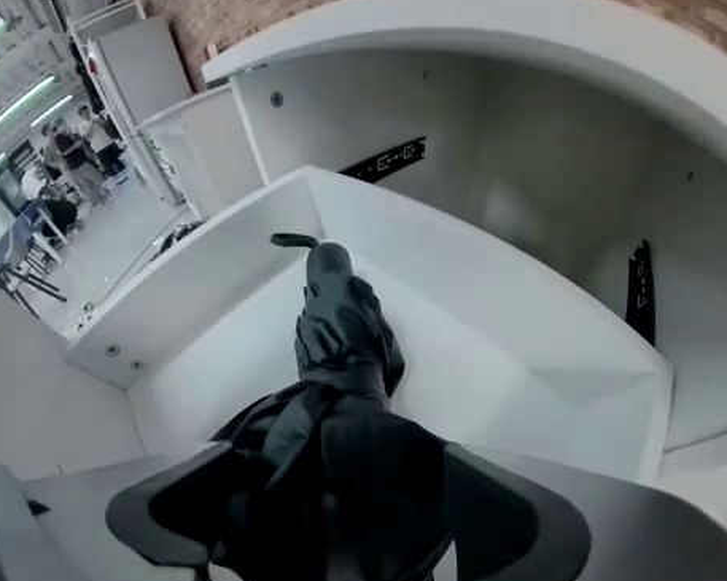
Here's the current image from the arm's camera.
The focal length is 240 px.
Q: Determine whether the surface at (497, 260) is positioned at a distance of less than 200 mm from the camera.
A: yes
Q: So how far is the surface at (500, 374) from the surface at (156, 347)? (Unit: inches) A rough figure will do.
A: around 12 in
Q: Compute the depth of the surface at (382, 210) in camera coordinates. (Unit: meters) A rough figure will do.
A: around 0.19 m
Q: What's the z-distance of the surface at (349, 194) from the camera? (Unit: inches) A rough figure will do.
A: around 8 in
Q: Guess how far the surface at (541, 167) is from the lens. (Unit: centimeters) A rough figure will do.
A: around 48 cm
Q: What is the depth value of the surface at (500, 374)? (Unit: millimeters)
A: around 161 mm
